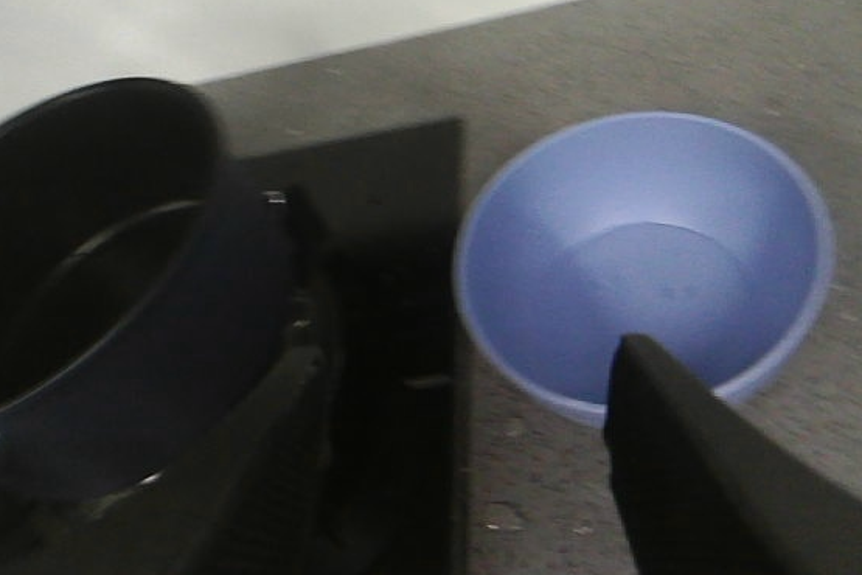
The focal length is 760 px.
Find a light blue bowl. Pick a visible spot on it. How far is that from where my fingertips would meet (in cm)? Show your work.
Where the fingertips would meet: at (476, 395), depth ≈ 11.7 cm
Light blue bowl: at (671, 227), depth ≈ 38.1 cm
Forward = object depth - fingertip depth = 38.1 - 11.7 = 26.4 cm
Right of the fingertips ≈ 9.9 cm
Down from the fingertips ≈ -1.2 cm
Straight-line distance = √(forward² + right² + down²) = √(26.4² + 9.9² + (-1.2)²) = 28.2 cm
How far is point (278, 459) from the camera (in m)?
0.087
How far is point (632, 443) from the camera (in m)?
0.103
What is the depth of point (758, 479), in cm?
7.5
